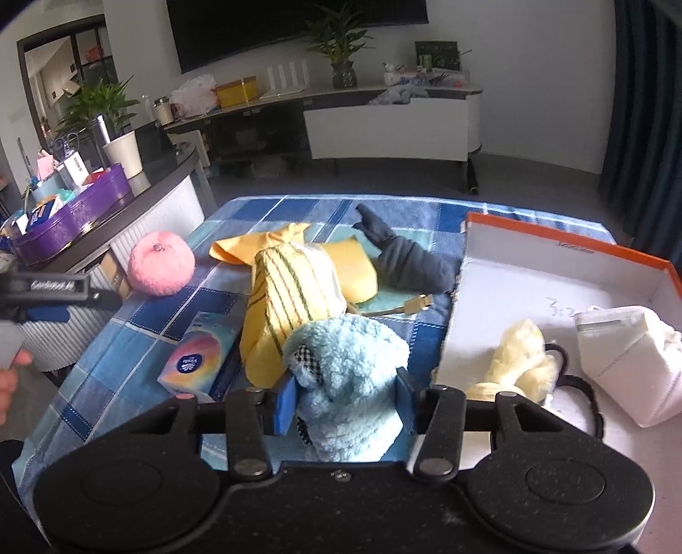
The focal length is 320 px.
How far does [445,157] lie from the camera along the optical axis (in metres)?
1.022

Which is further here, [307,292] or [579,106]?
[579,106]

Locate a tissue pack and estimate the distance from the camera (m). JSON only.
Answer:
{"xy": [197, 358], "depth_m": 0.214}

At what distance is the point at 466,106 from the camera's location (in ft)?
2.814

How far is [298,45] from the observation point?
45.12 inches

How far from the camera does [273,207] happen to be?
0.438 metres

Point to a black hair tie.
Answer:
(584, 384)

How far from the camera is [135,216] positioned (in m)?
0.468

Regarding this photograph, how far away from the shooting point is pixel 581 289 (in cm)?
23.5

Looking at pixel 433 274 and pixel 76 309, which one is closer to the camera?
pixel 433 274

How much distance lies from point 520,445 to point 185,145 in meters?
0.909

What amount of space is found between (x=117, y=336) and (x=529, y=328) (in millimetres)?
378

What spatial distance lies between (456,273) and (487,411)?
0.214 metres

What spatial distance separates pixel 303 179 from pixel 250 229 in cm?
116.8

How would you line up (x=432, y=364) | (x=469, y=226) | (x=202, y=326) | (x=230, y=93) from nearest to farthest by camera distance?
(x=432, y=364) < (x=202, y=326) < (x=469, y=226) < (x=230, y=93)

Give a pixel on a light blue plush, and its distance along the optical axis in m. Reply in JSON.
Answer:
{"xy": [350, 362], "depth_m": 0.119}

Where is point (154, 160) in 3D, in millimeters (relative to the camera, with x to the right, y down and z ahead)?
(-480, -352, 651)

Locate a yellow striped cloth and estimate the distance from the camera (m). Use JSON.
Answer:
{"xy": [293, 298], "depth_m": 0.164}

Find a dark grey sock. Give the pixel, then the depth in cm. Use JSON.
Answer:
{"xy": [409, 260], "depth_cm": 25.3}

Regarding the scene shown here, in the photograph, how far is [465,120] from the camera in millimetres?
893

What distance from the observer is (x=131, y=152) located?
1.829 feet

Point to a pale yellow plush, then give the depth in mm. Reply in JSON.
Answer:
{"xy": [520, 354], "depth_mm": 162}

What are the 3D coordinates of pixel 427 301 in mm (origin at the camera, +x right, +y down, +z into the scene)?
(59, 2, 220)
